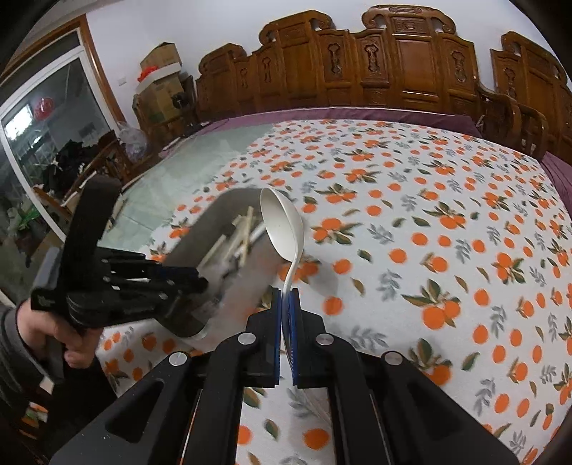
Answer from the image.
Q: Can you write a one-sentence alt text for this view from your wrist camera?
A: A black gripper reaches over a cloth with an orange print, with a spoon-like utensil between its jaws and a grey container of utensils nearby.
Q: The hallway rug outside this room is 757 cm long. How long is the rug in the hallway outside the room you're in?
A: 757 cm
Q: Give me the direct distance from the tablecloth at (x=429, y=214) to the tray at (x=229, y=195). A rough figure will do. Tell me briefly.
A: Somewhere around 11 inches.
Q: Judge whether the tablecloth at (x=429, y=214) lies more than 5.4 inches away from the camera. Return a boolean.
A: true
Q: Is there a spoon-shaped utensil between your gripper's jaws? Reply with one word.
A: Yes
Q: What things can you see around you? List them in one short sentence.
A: I can see a patterned cloth, a grey container of utensils, a spoon-like utensil, a hand on a black device, carved wooden furniture, cardboard boxes and a mirror.
